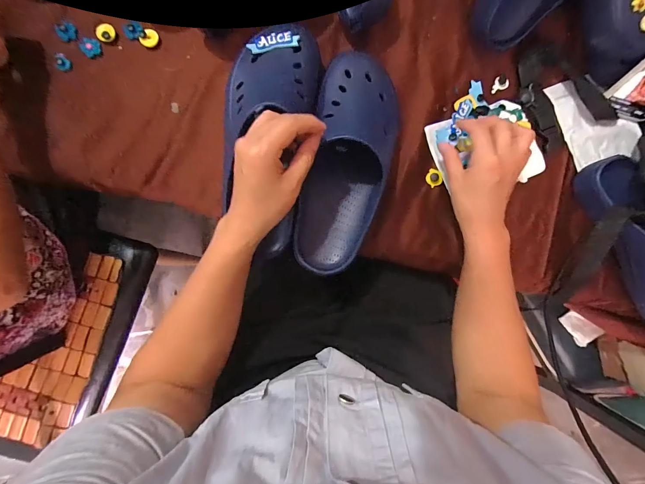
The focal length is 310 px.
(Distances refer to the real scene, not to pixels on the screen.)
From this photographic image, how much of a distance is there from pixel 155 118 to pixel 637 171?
645 millimetres

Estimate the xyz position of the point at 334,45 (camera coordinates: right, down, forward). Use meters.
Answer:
(0.018, -0.286, 0.448)

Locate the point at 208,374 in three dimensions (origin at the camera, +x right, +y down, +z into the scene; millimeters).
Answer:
(-129, 151, 364)

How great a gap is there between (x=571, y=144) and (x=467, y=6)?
259mm

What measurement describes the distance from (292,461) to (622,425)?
586mm

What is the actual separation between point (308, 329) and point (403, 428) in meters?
0.24

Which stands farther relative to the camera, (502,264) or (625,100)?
(625,100)

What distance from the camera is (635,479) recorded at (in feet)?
3.41

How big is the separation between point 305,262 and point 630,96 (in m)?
0.51

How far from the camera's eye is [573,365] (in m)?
0.61

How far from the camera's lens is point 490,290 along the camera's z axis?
0.38m

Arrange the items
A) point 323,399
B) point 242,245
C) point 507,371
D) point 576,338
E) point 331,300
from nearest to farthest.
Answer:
point 323,399, point 242,245, point 507,371, point 331,300, point 576,338

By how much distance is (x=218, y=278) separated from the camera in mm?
323

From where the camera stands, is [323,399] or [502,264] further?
[502,264]

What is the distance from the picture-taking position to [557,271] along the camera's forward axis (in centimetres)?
43.4

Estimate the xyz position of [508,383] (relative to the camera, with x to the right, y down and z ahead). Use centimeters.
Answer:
(21.8, 16.5, 36.7)

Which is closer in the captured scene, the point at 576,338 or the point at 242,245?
the point at 242,245

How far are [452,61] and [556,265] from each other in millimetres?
331

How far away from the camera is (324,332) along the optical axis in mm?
495

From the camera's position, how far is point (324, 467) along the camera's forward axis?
0.765 feet

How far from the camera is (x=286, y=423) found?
0.846 feet

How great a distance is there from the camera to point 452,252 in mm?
431

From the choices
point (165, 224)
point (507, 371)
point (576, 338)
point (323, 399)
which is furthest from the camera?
point (165, 224)
